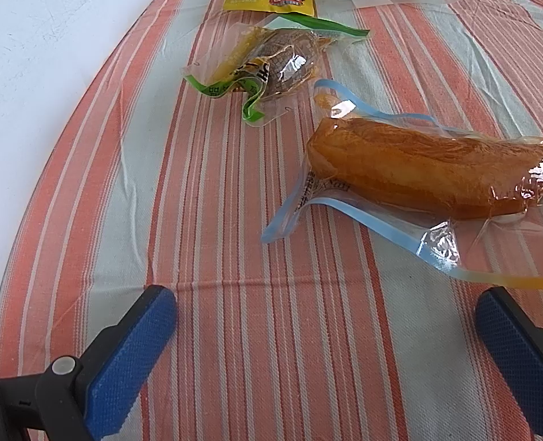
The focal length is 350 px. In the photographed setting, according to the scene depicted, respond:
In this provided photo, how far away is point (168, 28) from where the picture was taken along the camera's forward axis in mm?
227

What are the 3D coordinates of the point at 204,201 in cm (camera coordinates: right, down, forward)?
(-2.7, -0.7, 14.2)

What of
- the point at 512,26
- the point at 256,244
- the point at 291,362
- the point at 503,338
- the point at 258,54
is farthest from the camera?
the point at 512,26

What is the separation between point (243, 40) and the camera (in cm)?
16.4

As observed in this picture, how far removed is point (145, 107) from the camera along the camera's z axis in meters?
0.179

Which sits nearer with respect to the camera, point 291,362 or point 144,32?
point 291,362

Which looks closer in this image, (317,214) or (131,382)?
(131,382)

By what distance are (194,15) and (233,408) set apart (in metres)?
0.256

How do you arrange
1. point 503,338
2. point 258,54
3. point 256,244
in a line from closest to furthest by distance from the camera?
point 503,338, point 256,244, point 258,54

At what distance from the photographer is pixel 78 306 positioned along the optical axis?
0.405ft

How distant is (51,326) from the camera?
0.120m

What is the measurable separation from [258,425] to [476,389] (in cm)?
6.9

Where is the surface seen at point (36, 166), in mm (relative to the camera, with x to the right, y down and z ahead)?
(-129, -25, 159)

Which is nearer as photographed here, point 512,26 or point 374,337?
point 374,337

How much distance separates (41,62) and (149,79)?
69 mm

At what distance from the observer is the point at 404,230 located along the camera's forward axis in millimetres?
122

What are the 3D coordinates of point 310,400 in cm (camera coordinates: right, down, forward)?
(1.0, 5.6, 9.9)

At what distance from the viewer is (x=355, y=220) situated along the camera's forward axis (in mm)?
128

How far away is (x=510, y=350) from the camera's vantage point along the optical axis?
7.6cm

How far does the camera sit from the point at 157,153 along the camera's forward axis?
0.160m

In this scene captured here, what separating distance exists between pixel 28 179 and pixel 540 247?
0.241 m

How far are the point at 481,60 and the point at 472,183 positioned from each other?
12.3 cm

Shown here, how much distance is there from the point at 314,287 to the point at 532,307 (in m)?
0.081
